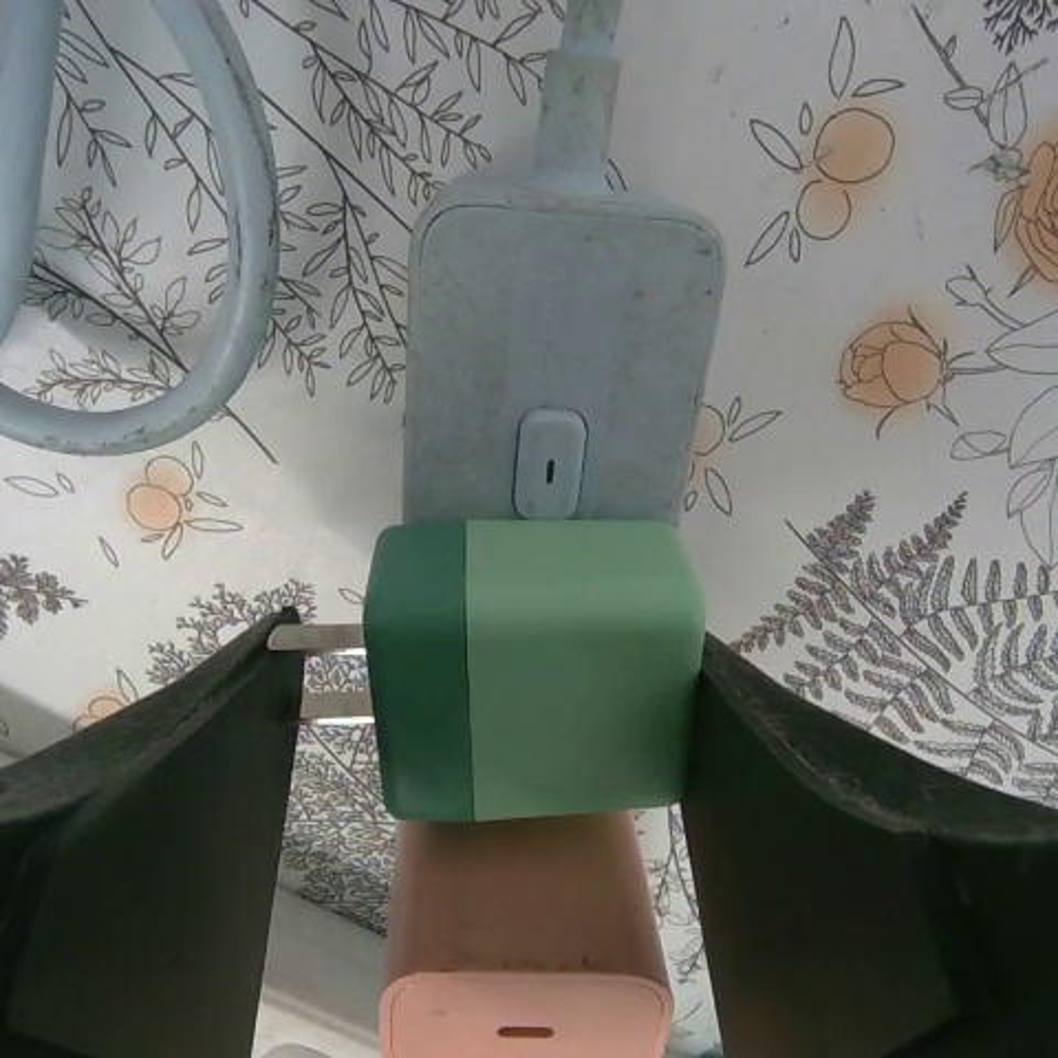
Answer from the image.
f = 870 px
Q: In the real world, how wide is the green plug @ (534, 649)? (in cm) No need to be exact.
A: Roughly 5 centimeters
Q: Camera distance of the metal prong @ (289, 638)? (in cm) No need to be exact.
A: Roughly 13 centimeters
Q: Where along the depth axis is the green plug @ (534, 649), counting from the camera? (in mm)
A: Roughly 120 millimeters
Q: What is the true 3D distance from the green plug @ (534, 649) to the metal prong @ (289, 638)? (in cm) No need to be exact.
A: Roughly 4 centimeters
